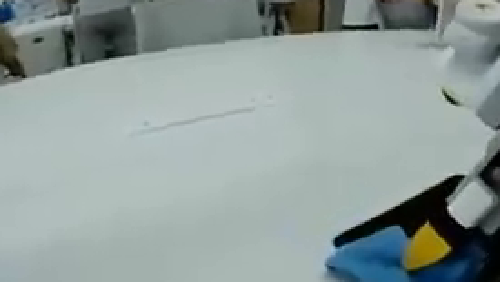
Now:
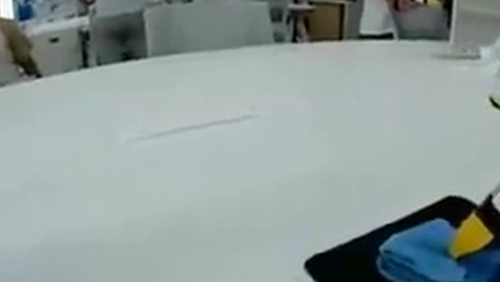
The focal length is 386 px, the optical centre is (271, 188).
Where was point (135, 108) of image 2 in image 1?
[133, 103]
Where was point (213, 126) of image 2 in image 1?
[215, 118]
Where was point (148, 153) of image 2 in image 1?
[153, 147]
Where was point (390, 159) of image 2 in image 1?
[390, 145]
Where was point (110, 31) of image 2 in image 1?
[94, 29]
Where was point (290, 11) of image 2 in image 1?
[271, 4]
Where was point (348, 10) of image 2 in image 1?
[328, 1]
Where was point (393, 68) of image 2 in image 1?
[382, 58]
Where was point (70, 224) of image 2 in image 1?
[84, 219]
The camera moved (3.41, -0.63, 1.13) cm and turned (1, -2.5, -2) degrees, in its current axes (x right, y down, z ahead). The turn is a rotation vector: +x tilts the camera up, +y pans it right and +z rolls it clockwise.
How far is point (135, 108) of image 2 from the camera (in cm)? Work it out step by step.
Match in image 1: (133, 103)
Lens distortion: too large to triangulate
Depth by eye ~ 74.6 cm
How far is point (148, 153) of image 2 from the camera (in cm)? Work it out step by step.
Match in image 1: (153, 147)
Lens distortion: too large to triangulate
Depth by eye ~ 55.1 cm
